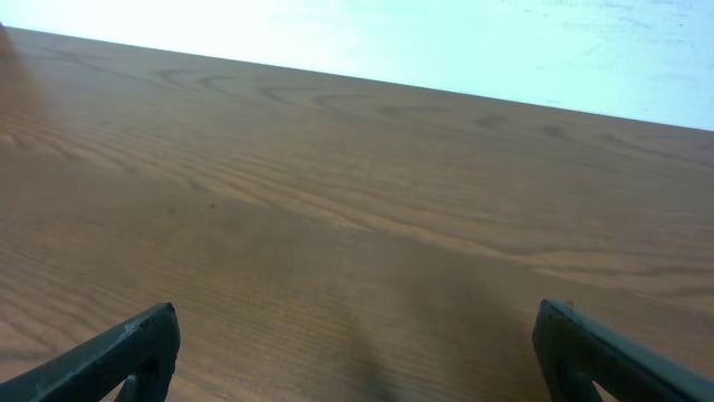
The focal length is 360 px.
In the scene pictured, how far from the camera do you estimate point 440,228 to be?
34.1 cm

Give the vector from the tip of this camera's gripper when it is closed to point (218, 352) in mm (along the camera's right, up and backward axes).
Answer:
(-91, -68, -148)

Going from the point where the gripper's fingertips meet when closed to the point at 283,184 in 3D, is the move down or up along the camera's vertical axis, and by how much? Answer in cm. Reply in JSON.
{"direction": "up", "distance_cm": 5.0}

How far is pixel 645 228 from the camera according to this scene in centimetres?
34.9

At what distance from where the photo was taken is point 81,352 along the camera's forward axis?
0.219 feet

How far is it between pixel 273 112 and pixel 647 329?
1.537 feet

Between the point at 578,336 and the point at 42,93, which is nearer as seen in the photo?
the point at 578,336

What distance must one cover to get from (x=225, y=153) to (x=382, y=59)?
0.308 meters

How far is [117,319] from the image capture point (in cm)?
25.9

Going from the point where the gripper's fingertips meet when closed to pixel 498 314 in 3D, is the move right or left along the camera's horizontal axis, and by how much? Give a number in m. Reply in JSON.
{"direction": "right", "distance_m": 0.109}

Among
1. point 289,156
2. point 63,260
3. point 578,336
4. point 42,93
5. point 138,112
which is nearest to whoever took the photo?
point 578,336

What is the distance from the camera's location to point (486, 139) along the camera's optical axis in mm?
471

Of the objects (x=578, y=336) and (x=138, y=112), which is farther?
(x=138, y=112)

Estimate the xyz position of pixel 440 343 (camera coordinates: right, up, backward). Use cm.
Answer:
(6.0, -10.1, -25.2)

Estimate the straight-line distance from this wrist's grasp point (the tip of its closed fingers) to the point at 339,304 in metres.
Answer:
0.185

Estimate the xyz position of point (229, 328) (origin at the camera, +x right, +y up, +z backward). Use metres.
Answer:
(-0.088, -0.092, -0.256)

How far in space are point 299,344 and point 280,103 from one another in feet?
1.256

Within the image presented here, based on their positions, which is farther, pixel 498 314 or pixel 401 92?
pixel 401 92

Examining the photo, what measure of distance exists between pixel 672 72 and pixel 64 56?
988 millimetres

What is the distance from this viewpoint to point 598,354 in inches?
2.80

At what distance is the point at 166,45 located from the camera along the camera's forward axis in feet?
2.295

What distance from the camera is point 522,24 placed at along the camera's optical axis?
500 mm

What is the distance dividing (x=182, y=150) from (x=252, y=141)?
83mm

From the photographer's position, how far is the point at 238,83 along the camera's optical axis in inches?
23.09

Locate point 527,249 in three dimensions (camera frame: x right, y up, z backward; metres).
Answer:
(0.155, -0.045, -0.322)

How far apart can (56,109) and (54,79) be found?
128 mm

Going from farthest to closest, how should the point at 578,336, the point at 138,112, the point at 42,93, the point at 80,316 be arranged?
1. the point at 42,93
2. the point at 138,112
3. the point at 80,316
4. the point at 578,336
